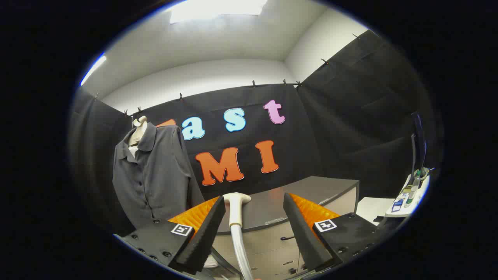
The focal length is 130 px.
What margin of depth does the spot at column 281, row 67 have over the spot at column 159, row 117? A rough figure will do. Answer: 4 ft
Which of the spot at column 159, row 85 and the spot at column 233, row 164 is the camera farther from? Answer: The spot at column 159, row 85
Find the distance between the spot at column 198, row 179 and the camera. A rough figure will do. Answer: 3 ft
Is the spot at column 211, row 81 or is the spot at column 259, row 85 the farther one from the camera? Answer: The spot at column 211, row 81
